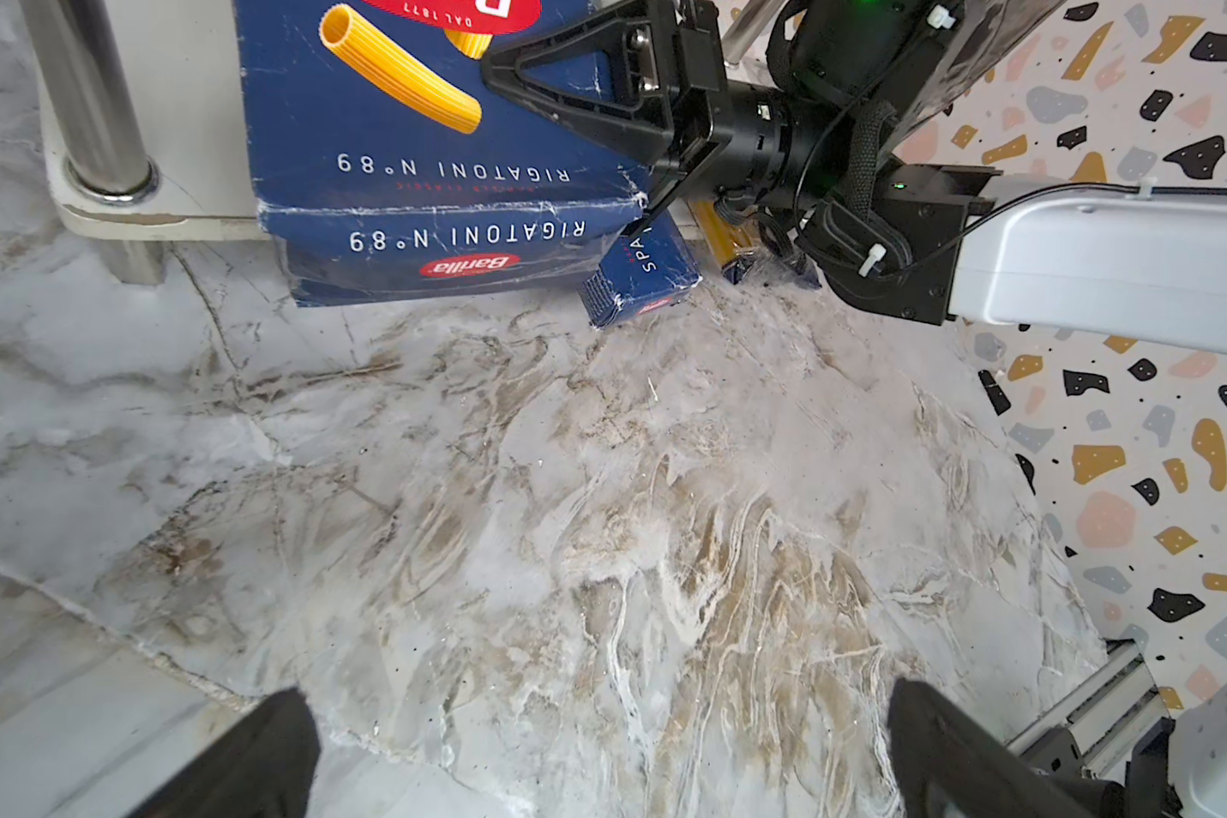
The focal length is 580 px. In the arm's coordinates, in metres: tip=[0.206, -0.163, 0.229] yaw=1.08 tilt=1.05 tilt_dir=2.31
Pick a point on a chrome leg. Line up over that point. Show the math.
Chrome leg: at (76, 33)
Going straight down, the gripper lands at: (366, 720)
Error right in the image ≈ -0.138 m
Error up in the image ≈ 0.171 m
Image right, in the arm's axes = (cos(yaw), sin(yaw)) = (cos(1.08), sin(1.08)) = (0.471, 0.882)
Image up, in the arm's axes = (-sin(yaw), cos(yaw)) = (-0.882, 0.471)
Move = error right × image right + error up × image up = -0.138 × (0.471, 0.882) + 0.171 × (-0.882, 0.471) = (-0.216, -0.041) m
Goal = tip + move = (0.206, -0.163) + (-0.216, -0.041) = (-0.010, -0.204) m
Length of the move = √((-0.216)² + (-0.041)²) = 0.220 m
Already lined up (within 0.02 m)? 0.220 ≥ 0.02, so no
